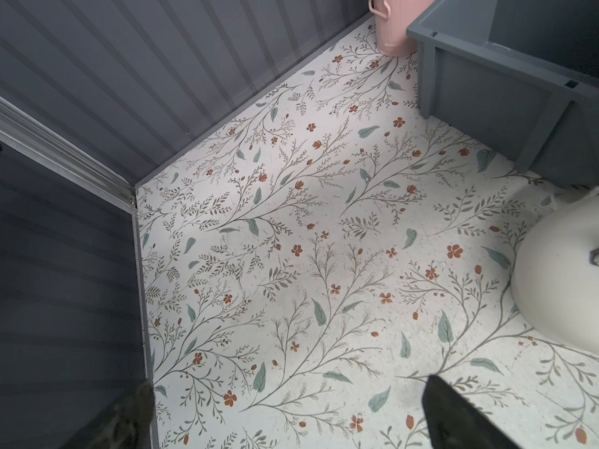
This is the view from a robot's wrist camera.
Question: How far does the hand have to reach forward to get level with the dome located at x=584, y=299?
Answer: Roughly 8.6 centimeters.

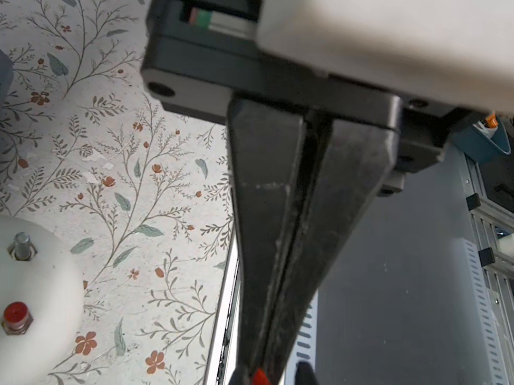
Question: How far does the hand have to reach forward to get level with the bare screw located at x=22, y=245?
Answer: Roughly 11.3 centimeters.

